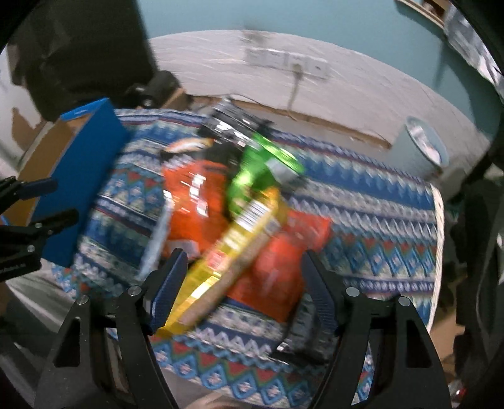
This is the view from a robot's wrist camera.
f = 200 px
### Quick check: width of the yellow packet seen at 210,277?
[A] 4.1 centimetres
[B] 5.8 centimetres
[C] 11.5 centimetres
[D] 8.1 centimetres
A

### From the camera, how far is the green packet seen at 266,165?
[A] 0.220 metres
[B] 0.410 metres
A

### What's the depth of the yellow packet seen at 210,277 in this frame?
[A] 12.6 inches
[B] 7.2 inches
B

